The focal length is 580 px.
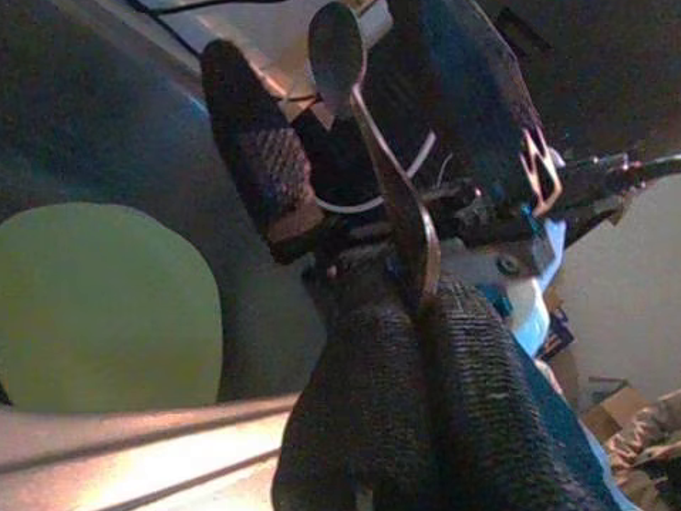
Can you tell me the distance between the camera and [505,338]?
0.074 meters

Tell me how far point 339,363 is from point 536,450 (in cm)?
2.3

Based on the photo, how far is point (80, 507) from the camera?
0.172 m

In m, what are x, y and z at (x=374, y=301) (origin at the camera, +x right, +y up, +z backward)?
(0.005, -0.006, -0.079)

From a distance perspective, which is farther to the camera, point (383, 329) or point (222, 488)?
point (222, 488)

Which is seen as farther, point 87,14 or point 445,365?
point 87,14

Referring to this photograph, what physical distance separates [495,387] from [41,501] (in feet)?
0.490

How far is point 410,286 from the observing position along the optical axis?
0.276ft

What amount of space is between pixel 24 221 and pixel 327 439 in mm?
404

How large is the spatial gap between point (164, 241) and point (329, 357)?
47.9 centimetres

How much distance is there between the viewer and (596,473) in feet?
0.208

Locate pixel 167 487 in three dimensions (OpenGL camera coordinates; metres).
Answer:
(-0.062, -0.083, -0.207)

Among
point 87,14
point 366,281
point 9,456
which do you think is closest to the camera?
point 366,281

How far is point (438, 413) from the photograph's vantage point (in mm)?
64

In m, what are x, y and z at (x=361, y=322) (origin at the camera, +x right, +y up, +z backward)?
(0.003, -0.008, -0.073)

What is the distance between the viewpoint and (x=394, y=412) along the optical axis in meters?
0.062

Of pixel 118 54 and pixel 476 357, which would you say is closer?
pixel 476 357

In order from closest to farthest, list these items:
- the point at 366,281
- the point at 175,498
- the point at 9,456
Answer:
1. the point at 366,281
2. the point at 9,456
3. the point at 175,498

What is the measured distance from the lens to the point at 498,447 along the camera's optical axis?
2.34 inches

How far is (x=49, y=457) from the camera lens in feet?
0.562

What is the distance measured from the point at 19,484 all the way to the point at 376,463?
0.143 m

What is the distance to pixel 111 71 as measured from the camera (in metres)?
0.511

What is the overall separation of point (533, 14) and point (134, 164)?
16.52 inches
